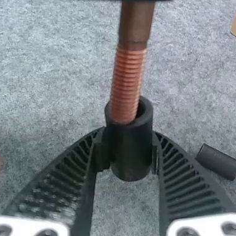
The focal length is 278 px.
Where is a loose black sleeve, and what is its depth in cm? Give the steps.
Position in the image: (218, 160)
Opposite edges: (213, 171), (223, 152)
Apparent size = √((223 - 213)² + (171 - 152)²) = 21 px
Actual size ≈ 1.7 cm
Distance = focal length · actual size / apparent size = 278 · 1.7 / 21 = 22.5 cm
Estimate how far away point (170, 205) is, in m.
0.086
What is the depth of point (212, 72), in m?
0.304
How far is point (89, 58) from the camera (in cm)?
30.1
